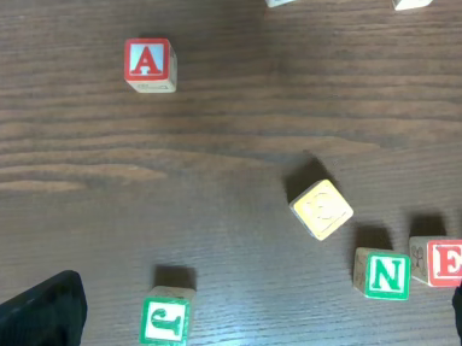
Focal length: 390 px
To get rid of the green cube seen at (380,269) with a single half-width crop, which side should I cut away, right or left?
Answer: right
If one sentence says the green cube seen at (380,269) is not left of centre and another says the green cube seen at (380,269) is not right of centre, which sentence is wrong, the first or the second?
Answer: the second
